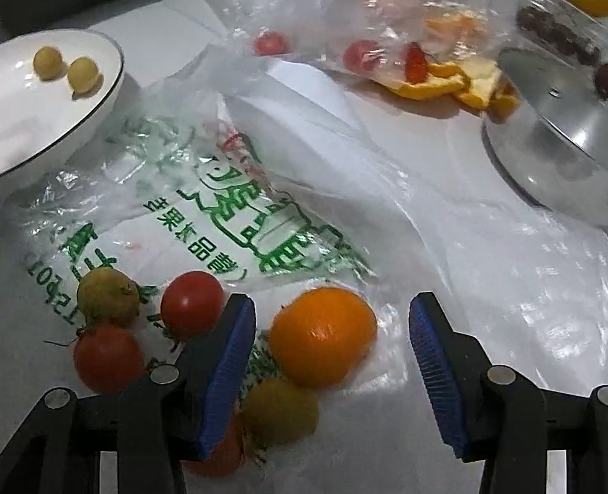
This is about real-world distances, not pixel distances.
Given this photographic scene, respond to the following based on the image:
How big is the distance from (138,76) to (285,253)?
18.7 centimetres

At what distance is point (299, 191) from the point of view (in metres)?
0.164

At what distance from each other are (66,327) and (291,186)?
0.392 feet

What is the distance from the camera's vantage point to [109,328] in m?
0.125

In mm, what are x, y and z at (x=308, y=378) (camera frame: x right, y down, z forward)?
(1, 46, 128)

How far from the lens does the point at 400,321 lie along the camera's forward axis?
157 millimetres

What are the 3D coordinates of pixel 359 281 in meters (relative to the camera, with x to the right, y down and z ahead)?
(0.025, 0.016, 0.175)

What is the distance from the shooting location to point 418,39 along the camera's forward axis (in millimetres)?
255

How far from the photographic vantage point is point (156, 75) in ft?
0.830

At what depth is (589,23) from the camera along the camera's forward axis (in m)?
0.263

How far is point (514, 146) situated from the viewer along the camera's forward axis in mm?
231

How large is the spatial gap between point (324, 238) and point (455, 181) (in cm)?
10.9

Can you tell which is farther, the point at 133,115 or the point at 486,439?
the point at 133,115

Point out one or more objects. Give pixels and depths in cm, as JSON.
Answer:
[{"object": "white round table", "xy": [554, 355], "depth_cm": 16.9}, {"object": "printed plastic bag", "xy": [225, 197], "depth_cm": 19.6}]

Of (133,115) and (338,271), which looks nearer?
(338,271)

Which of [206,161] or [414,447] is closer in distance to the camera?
[414,447]

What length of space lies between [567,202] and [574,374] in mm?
117

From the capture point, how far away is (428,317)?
3.98 inches
